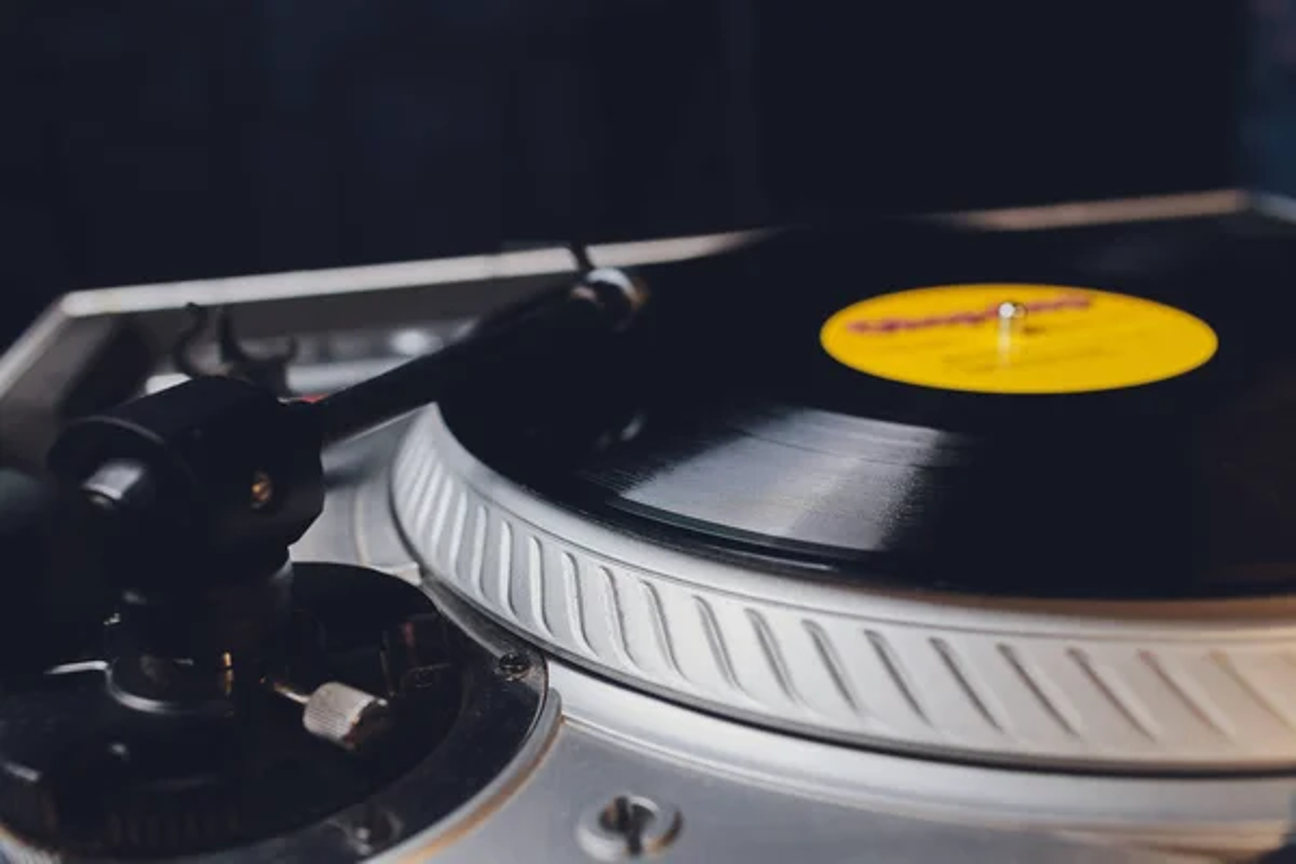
<question>Need to know how long the metal screw at pixel column 340, row 713 is before moving on. I need it in metres. Digits only.</question>
<answer>0.023</answer>
<question>How long is it, the yellow record label at pixel column 1018, row 340 (metres)? Digits only.</question>
<answer>0.100</answer>
<question>Would you mind estimating how wide the metal screw at pixel column 340, row 713 is (metres)? Digits only.</question>
<answer>0.011</answer>
<question>checking depth order, the yellow record label at pixel column 1018, row 340 or the metal screw at pixel column 340, row 713 nearer the camera?</question>
<answer>metal screw</answer>
